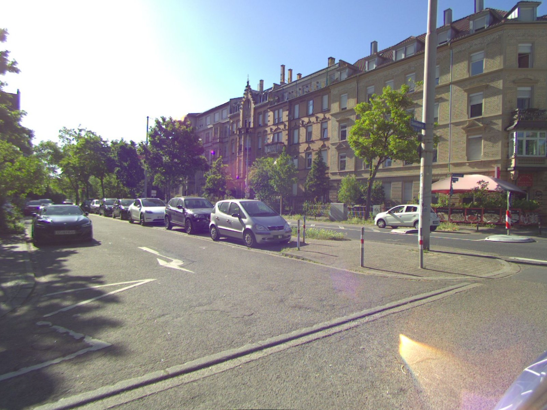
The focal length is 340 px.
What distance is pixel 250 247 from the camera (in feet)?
37.1

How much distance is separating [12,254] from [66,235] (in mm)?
2381

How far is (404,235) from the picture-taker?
14785 millimetres

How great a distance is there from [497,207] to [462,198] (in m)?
7.68

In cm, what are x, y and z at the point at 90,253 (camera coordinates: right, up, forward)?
(-535, -135, 975)

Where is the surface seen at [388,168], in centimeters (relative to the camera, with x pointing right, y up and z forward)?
(1246, 378, 3711)

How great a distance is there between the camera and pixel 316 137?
44821 mm

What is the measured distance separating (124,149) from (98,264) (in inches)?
1197

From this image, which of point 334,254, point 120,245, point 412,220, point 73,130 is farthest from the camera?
point 73,130

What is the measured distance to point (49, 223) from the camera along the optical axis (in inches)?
454

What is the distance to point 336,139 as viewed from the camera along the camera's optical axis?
42.0 m

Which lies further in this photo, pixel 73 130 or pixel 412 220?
pixel 73 130

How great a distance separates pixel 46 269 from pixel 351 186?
30.0m

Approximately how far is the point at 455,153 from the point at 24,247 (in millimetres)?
32167

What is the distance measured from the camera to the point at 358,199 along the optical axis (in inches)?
1376

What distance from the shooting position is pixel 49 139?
5058cm

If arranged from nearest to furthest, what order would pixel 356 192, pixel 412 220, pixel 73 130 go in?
pixel 412 220, pixel 356 192, pixel 73 130

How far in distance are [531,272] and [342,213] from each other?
21.2 m

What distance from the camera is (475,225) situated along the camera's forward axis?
23.4 metres

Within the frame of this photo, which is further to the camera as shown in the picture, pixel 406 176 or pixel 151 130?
pixel 406 176

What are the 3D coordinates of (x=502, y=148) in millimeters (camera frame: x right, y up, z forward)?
(18567, 4468, 28120)

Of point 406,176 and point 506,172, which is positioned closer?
point 506,172

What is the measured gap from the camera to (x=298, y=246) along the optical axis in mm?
10482
